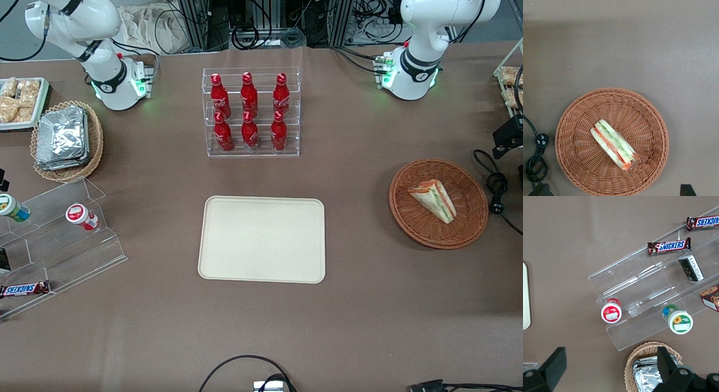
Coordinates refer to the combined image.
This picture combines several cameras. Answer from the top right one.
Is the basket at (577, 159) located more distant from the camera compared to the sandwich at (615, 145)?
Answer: Yes.
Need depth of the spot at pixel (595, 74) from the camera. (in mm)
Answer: 614
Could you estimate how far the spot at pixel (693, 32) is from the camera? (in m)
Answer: 0.596
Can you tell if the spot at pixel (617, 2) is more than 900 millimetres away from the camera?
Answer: No.
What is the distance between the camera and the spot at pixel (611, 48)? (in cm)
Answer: 60.9
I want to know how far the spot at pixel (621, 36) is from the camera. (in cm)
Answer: 60.6
